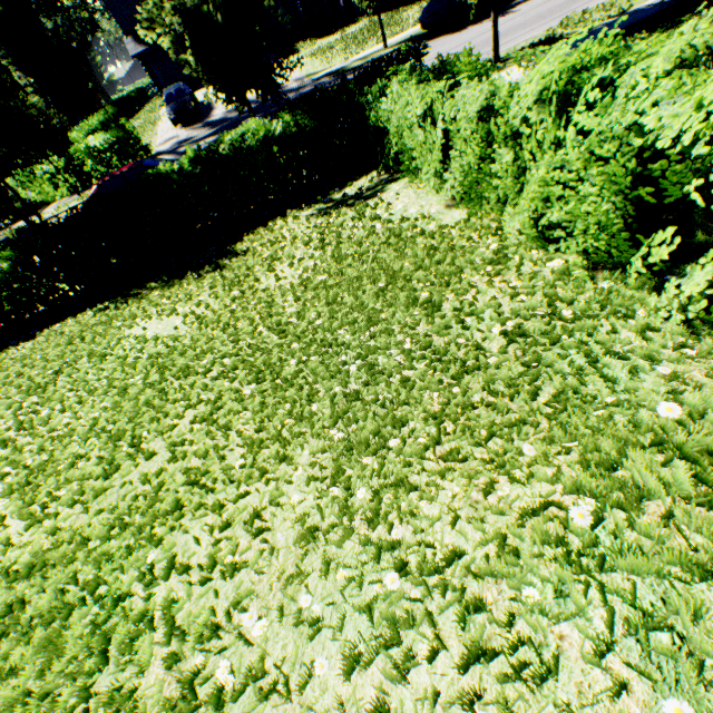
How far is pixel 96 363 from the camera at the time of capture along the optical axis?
5.57m

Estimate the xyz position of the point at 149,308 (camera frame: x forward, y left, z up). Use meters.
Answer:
(6.70, 3.88, 0.91)

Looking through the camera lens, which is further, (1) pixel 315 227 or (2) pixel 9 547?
(1) pixel 315 227

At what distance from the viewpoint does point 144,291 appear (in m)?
7.70

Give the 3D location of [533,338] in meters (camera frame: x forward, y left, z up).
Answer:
(2.76, -1.37, 0.14)

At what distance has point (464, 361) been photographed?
2.89 metres

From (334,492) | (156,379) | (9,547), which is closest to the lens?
(334,492)

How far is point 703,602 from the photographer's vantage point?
130cm

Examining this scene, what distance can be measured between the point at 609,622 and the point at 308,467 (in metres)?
1.92

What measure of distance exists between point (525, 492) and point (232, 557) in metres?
1.82

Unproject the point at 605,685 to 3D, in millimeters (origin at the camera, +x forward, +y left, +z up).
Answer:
(1137, -794, -1050)

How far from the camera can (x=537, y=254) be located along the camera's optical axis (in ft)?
12.1

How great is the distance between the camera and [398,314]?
382 cm

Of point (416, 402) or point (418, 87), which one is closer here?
point (416, 402)

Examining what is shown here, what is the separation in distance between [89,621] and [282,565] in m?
1.15

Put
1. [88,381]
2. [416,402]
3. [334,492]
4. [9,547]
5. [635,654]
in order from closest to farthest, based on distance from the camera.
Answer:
[635,654]
[334,492]
[416,402]
[9,547]
[88,381]

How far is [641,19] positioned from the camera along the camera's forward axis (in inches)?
373

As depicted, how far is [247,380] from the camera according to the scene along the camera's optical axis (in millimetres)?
3758

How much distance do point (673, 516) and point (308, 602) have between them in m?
1.79

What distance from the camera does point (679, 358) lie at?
7.56ft

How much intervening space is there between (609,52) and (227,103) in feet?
32.6

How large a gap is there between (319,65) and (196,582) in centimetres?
2808

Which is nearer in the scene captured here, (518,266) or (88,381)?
(518,266)
